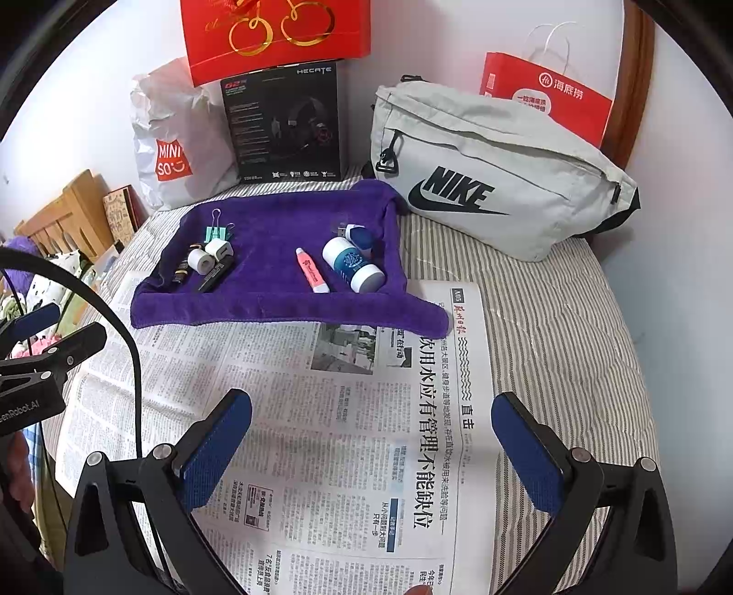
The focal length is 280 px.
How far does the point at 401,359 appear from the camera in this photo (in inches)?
10.62

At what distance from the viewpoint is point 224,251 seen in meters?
0.338

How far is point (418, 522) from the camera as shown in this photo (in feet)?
0.582

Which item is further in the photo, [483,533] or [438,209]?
[438,209]

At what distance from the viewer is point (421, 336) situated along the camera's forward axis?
11.20 inches

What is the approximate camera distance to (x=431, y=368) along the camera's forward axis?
0.862ft

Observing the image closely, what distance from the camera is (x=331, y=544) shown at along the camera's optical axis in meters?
0.165

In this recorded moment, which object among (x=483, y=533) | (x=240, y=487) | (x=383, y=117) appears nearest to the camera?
(x=483, y=533)

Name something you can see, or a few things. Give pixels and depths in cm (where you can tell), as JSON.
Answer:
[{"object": "purple towel", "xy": [274, 301], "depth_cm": 27.1}, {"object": "red paper bag", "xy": [549, 95]}, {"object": "striped bedding", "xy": [572, 343], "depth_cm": 27.9}, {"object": "blue label", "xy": [352, 265], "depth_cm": 29.5}, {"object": "newspaper", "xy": [320, 412], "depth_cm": 23.6}, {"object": "pink tube", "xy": [313, 270], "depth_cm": 32.0}]

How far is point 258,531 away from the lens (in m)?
0.165

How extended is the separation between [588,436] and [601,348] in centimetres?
12.5

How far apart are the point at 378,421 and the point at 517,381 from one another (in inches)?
5.76

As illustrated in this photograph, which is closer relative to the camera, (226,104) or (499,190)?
(499,190)

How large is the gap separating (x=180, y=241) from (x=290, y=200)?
18.5cm

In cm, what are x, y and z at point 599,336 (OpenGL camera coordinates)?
(30.4, -3.4, -28.6)

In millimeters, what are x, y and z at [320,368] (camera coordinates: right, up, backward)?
(-51, -55, -265)

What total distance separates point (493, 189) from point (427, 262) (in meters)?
0.130

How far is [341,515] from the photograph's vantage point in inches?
7.12
